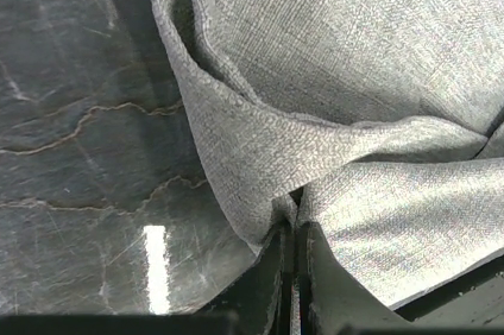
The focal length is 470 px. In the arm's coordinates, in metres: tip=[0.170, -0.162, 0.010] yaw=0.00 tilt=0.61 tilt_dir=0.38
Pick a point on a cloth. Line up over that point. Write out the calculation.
Cloth: at (397, 52)
Spot straight below the gripper: (286, 220)
Error right in the image ≈ 0.038 m
Error up in the image ≈ 0.050 m
Image right, in the arm's axes = (cos(yaw), sin(yaw)) = (cos(0.00), sin(0.00)) = (1.000, 0.000)
Image up, in the arm's axes = (-sin(yaw), cos(yaw)) = (0.000, 1.000)
Move = error right · image right + error up · image up = 0.038 · (1.000, 0.000) + 0.050 · (0.000, 1.000) = (0.038, 0.050) m
Target = tip + move = (0.170, -0.162) + (0.038, 0.050) = (0.208, -0.112) m
Distance to move = √(0.038² + 0.050²) = 0.063 m
Lined up to begin with (within 0.02 m)? 0.063 ≥ 0.02, so no
